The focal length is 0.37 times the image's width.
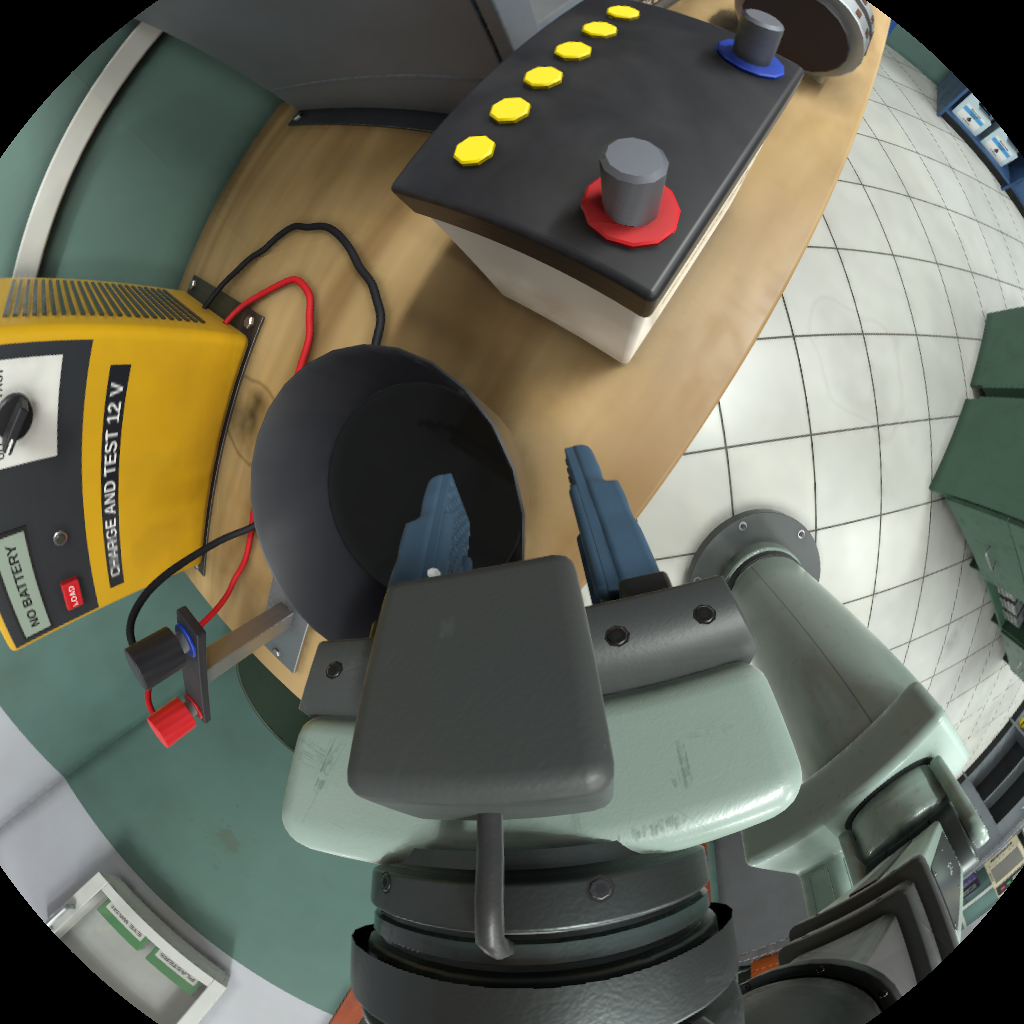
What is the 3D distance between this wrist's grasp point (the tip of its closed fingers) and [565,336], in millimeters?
123

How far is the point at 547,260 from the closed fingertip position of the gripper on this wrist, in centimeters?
9.1

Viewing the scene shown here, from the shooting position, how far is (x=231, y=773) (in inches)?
25.93

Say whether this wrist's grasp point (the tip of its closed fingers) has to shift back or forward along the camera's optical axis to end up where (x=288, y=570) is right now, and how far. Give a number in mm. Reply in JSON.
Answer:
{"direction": "forward", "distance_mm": 62}

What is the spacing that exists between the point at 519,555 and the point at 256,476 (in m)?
0.173

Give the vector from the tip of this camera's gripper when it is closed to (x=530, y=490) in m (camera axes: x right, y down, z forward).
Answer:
(0.011, -0.004, 0.091)

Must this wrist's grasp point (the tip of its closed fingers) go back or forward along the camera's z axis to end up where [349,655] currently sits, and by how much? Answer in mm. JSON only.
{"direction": "back", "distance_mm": 83}

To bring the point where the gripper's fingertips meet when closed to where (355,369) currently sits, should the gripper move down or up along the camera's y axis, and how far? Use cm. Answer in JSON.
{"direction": "up", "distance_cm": 7.0}

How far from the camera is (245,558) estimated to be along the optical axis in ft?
1.102

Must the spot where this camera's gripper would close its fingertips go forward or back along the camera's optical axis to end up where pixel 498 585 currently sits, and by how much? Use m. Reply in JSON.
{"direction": "back", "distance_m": 0.104}

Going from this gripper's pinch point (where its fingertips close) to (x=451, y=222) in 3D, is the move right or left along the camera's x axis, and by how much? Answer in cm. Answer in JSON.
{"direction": "left", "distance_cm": 2.3}

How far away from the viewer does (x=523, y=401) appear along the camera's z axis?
0.774 ft

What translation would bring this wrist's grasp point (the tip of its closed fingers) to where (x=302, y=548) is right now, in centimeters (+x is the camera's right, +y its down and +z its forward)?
(-14.8, 3.6, 7.7)

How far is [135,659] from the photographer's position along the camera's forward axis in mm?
139

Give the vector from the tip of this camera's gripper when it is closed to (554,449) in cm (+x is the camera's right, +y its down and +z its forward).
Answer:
(2.6, -3.0, 8.1)

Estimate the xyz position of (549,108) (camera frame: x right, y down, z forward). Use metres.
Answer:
(0.012, -0.133, 0.071)

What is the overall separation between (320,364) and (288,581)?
14.1cm

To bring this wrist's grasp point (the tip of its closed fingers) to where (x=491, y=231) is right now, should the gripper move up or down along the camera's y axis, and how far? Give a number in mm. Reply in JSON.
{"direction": "up", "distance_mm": 80}

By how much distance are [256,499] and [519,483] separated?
17.3 cm

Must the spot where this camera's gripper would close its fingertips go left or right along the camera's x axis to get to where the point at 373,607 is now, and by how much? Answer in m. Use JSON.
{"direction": "left", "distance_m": 0.099}
